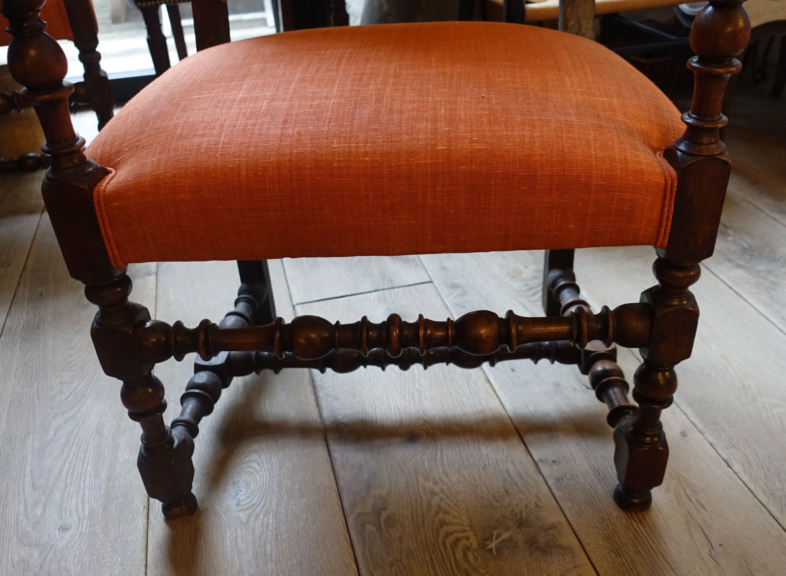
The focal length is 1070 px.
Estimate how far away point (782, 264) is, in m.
1.630
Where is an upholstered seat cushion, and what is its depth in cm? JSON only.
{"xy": [389, 149], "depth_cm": 99.4}
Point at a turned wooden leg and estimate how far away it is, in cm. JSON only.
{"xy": [656, 385], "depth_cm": 110.7}
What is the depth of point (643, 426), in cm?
115.2
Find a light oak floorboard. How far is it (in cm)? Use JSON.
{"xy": [350, 275], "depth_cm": 166.1}
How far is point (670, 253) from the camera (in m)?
1.032
